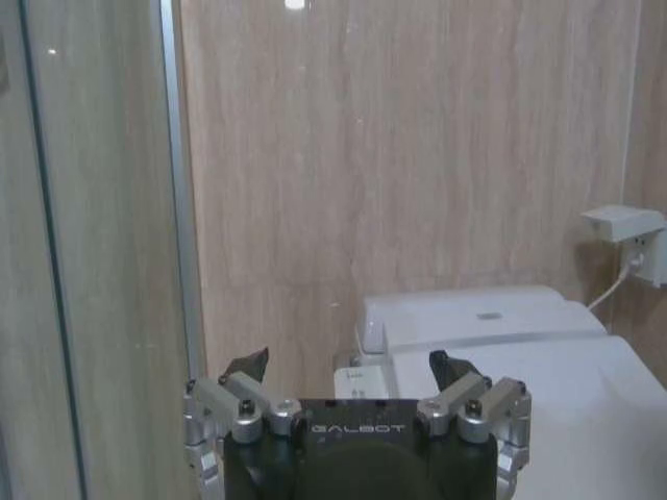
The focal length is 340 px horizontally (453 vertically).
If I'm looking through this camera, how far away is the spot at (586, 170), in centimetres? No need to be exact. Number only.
82

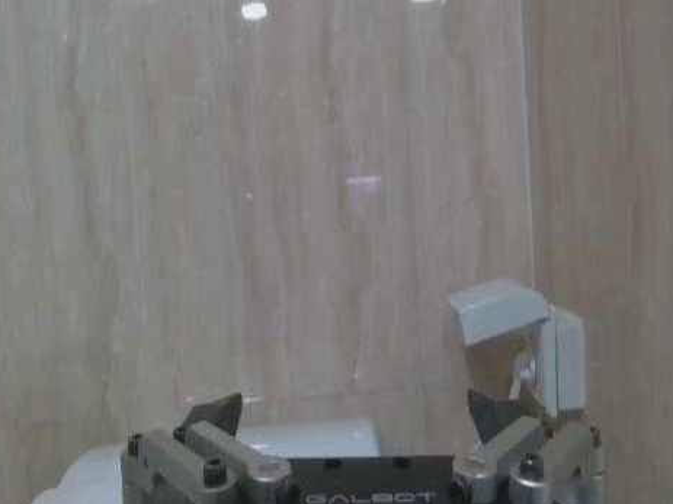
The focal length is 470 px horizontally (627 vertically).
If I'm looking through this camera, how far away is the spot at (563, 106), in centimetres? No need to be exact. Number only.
61

